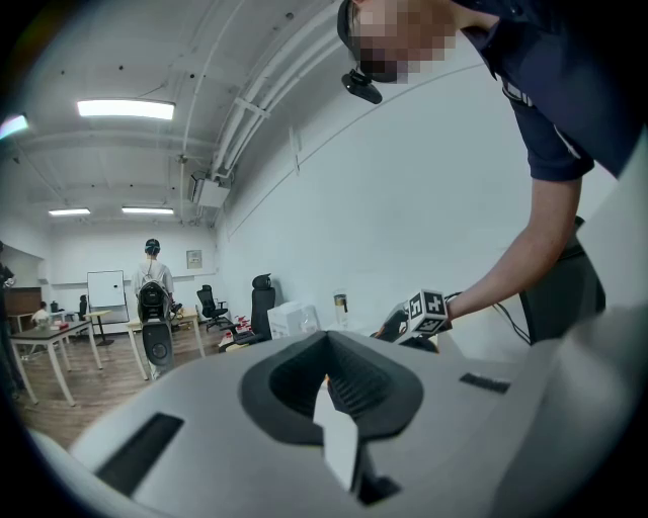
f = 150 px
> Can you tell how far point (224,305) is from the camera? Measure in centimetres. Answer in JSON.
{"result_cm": 358.9}
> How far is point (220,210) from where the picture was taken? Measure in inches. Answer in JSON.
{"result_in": 133.3}
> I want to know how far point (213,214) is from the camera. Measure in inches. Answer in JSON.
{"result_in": 140.7}
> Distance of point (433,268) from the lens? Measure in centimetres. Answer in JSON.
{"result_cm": 64.5}
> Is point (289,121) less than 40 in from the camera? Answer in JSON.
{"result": false}
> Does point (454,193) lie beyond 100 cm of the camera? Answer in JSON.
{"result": false}
